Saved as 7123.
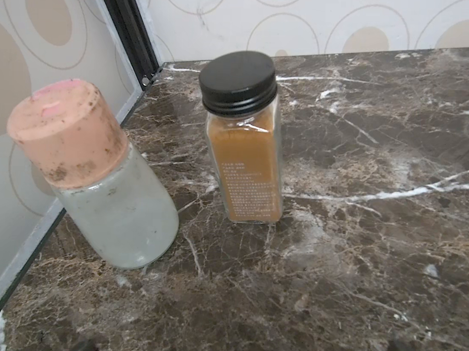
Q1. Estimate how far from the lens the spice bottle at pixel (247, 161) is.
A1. Somewhere near 17.1 cm.

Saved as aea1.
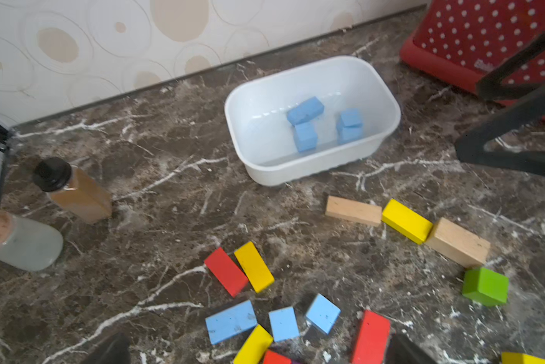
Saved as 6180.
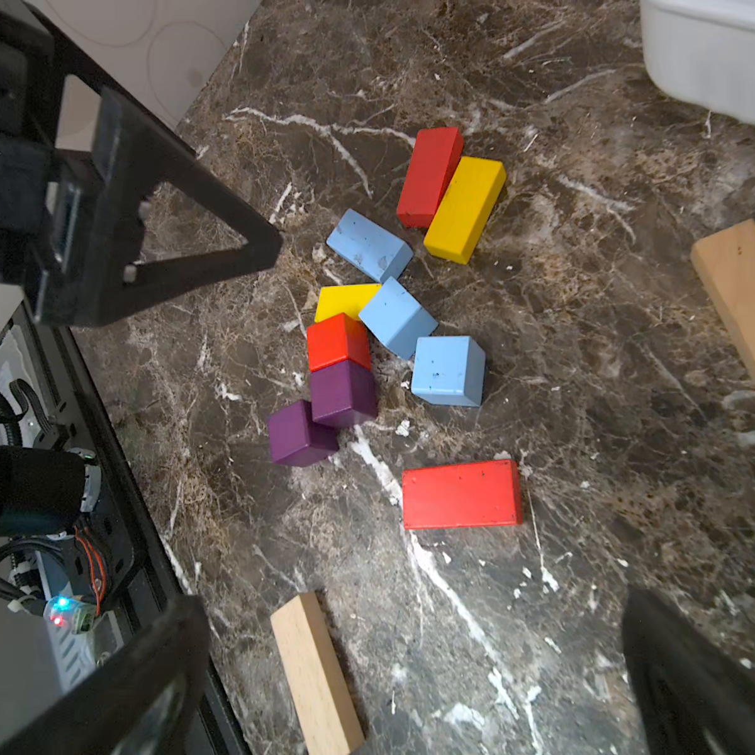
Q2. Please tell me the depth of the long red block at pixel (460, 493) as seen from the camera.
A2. 21.5 cm.

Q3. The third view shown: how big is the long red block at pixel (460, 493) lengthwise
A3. It measures roughly 6.2 cm.

